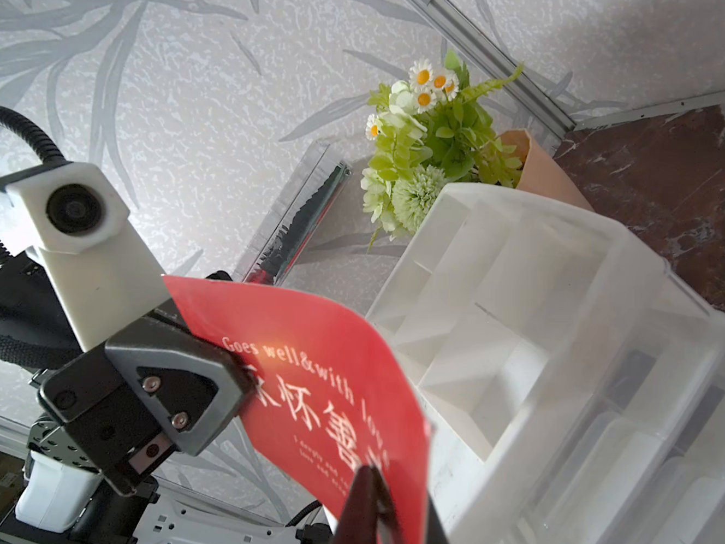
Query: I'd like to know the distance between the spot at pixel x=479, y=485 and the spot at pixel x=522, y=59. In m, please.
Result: about 0.693 metres
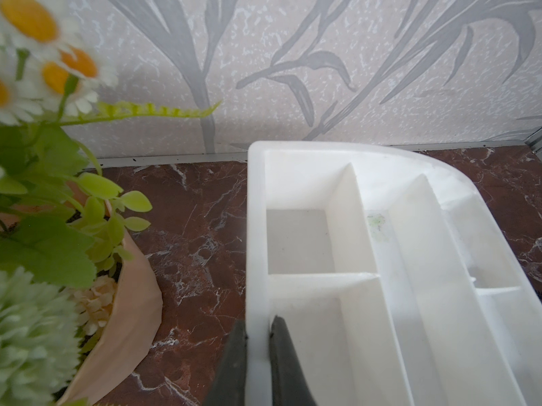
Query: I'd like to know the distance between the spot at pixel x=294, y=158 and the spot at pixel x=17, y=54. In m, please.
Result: about 0.114 metres
